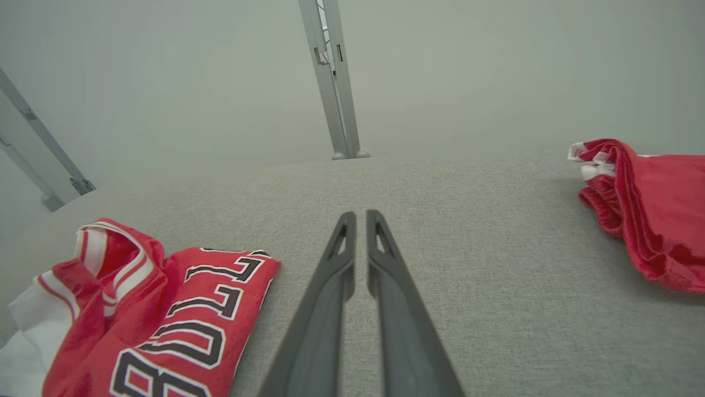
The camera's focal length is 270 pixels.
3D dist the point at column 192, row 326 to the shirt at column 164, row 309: 46 mm.
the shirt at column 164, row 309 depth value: 213 mm.
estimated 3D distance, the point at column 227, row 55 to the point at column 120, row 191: 386 mm.
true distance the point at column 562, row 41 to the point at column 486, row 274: 577 mm.
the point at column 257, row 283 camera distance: 227 mm.
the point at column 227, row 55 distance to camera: 643 mm.
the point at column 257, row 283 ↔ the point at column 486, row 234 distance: 214 mm.
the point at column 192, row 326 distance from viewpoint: 187 mm.
